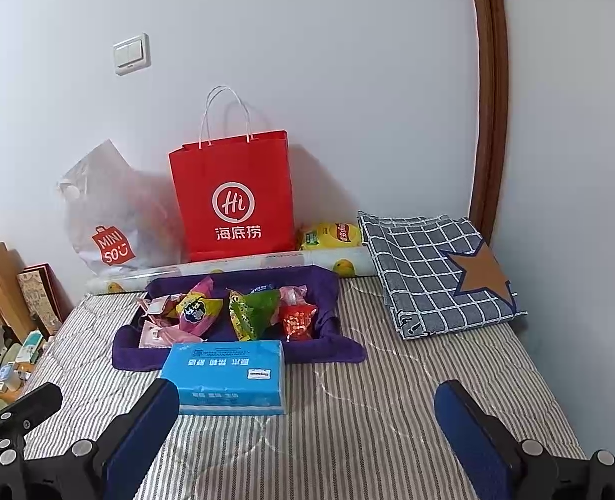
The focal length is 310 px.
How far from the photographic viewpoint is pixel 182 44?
0.525 m

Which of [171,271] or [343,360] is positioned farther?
[171,271]

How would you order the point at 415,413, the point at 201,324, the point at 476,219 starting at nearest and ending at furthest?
the point at 415,413 → the point at 201,324 → the point at 476,219

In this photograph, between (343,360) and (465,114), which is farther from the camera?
(465,114)

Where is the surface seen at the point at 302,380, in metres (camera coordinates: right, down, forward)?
(-0.007, 0.176, 0.392)

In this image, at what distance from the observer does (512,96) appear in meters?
0.520

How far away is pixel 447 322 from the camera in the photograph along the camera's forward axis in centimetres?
44.3

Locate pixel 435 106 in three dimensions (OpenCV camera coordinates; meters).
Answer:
(0.289, -0.339, 0.614)

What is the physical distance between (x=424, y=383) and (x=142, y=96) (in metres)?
0.783

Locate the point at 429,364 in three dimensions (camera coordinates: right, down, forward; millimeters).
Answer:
(179, 161, 402)

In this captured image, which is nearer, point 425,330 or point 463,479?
point 463,479

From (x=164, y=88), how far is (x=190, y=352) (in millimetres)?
564

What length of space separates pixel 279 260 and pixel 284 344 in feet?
0.723

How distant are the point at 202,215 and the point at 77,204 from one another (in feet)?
0.901

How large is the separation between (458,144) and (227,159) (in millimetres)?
526

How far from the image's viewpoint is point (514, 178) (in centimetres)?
57.3

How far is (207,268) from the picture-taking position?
588 mm

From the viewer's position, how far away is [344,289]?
58.5cm

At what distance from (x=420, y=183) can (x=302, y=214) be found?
0.960ft

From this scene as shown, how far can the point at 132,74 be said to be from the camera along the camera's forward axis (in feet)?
1.772

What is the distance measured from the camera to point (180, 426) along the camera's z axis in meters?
0.320

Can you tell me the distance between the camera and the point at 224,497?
9.45 inches

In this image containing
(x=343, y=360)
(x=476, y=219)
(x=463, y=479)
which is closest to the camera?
(x=463, y=479)
